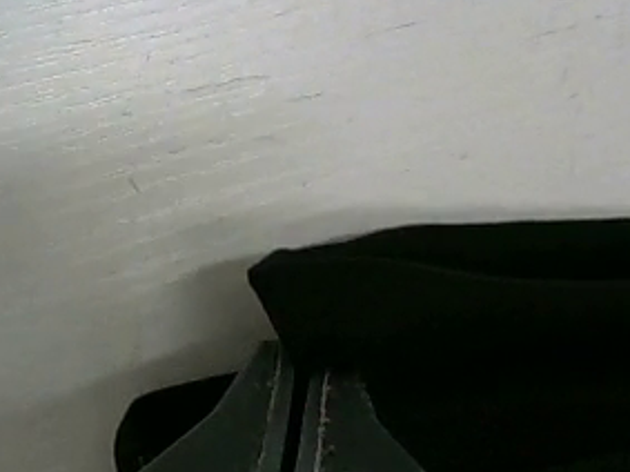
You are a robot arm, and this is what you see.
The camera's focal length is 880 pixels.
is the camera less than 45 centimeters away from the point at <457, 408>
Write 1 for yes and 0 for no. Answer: 1
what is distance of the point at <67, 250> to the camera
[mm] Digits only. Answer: 152
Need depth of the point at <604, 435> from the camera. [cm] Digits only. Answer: 19.6
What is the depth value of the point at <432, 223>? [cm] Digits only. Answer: 17.9
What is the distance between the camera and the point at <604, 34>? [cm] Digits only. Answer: 18.5
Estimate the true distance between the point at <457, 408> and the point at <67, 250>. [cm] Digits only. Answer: 8.6
